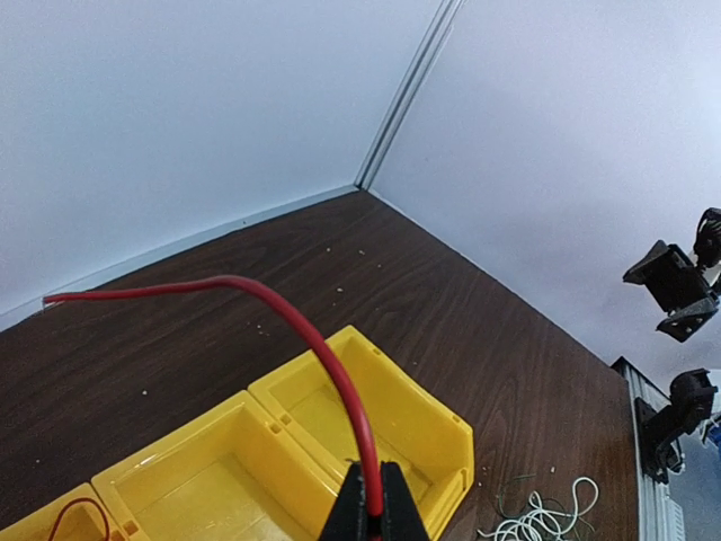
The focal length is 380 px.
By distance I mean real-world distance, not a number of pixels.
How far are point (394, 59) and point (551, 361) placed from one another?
60.0cm

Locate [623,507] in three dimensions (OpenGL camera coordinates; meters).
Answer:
(0.346, -0.308, -0.375)

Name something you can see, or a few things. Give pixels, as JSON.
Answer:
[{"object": "red cable", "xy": [295, 317]}]

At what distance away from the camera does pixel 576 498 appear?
36.4cm

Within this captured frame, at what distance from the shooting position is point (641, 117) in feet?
1.736

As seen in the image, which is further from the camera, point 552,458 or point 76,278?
point 552,458

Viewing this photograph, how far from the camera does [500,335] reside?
574 millimetres

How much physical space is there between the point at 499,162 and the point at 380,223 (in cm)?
26.9

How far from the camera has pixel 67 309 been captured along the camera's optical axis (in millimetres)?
289

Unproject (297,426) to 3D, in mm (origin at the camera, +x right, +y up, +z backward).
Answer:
(-47, -94, -232)

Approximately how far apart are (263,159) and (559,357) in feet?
1.889

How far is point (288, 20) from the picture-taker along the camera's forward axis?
36.4 centimetres

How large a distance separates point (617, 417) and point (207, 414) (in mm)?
639

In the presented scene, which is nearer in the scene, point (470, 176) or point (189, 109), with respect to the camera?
point (189, 109)

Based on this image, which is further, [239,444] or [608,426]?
[608,426]

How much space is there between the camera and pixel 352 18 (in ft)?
1.461

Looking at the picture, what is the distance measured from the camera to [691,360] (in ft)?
2.038

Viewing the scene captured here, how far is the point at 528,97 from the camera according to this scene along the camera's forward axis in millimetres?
620
